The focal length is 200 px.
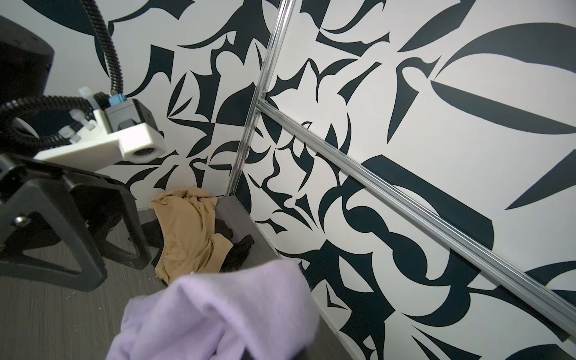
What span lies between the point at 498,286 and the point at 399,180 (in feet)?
0.795

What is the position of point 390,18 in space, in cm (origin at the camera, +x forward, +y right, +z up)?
(45.4, 25.9, 34.5)

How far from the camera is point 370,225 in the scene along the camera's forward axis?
1.745ft

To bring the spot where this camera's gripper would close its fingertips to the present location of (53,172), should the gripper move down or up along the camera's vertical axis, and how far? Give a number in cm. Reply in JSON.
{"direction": "up", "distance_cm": 5.7}

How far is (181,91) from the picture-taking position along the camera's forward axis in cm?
61.8

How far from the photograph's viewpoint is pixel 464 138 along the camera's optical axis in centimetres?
38.4

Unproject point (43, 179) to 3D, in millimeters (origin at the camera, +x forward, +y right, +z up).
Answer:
(143, -164, 2)

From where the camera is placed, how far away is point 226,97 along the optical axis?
2.350 feet

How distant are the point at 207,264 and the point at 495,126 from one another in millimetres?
639

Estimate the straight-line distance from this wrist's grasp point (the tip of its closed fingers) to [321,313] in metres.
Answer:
0.653

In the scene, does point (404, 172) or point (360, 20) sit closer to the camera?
point (404, 172)

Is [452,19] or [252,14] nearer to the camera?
[452,19]

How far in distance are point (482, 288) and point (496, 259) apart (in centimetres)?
6.9

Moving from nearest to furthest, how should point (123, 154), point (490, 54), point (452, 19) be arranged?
1. point (123, 154)
2. point (490, 54)
3. point (452, 19)

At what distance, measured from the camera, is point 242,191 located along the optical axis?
93.4 centimetres

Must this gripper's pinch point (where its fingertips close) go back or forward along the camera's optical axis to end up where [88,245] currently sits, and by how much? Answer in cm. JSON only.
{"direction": "forward", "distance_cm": 5.4}

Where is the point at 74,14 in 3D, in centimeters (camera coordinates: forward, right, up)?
(41.5, -41.1, 32.4)

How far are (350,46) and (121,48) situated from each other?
568 mm

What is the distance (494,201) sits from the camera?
0.366m

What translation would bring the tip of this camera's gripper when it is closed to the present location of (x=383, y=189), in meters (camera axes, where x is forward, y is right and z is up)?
(0.378, 0.254, 0.033)

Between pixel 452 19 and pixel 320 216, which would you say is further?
pixel 320 216

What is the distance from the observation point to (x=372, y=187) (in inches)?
19.07

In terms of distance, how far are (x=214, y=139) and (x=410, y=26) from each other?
2.127 feet

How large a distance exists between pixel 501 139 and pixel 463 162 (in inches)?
2.33

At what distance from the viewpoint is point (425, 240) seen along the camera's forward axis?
1.470 feet

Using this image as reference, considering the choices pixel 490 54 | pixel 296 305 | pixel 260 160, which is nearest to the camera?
pixel 296 305

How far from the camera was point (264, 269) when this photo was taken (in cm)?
9.7
